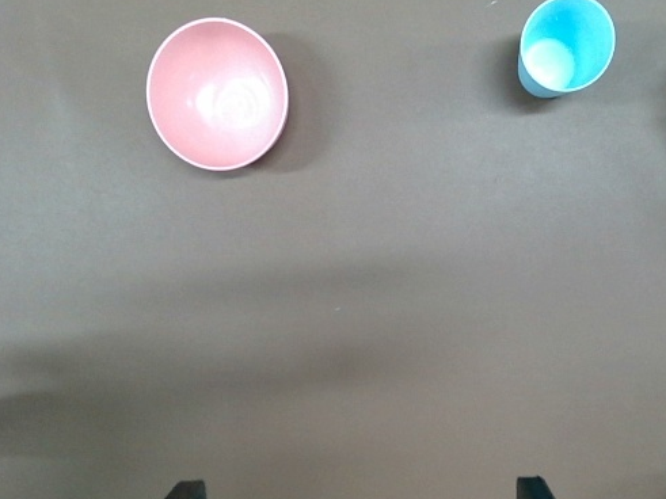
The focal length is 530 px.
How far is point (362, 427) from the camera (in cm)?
58.8
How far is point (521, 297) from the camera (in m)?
0.55
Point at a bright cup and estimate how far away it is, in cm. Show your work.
Position in the image: (569, 34)
Edges: (520, 45), (613, 45)
Size in the image = 613 - 520 = 93 px
Physical size: about 8.2 cm
Depth = focal length * physical size / size in the image = 530 * 8.2 / 93 = 46.7 cm
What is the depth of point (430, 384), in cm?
57.3
